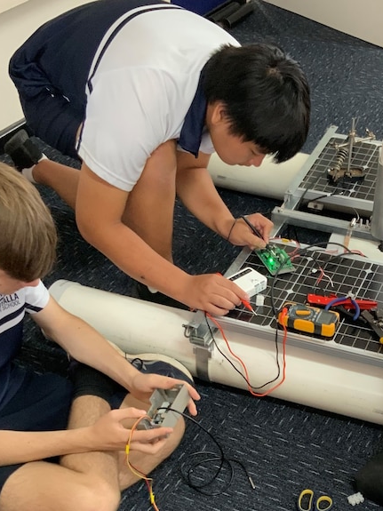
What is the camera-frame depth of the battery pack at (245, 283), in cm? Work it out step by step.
Edge pixels: (239, 270), (262, 291)
Actual span across the line of sight ≈ 7.0 cm
Span in pixels = √((262 − 239)² + (291 − 270)²) = 31 px
Focal length ≈ 710 px
Depth = focal length × actual span ÷ span in pixels = 710 × 7.0 ÷ 31 = 160.3 cm
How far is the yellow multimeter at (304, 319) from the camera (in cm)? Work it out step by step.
Edge pixels: (279, 312), (337, 326)
Actual span across the line of sight ≈ 12.4 cm
Span in pixels = √((337 − 279)² + (326 − 312)²) = 60 px
Depth = focal length × actual span ÷ span in pixels = 710 × 12.4 ÷ 60 = 146.7 cm
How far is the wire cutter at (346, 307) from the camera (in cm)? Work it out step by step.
Edge pixels: (306, 296), (377, 308)
Actual span across the line of sight ≈ 15.4 cm
Span in pixels = √((377 − 306)² + (308 − 296)²) = 72 px
Depth = focal length × actual span ÷ span in pixels = 710 × 15.4 ÷ 72 = 151.9 cm
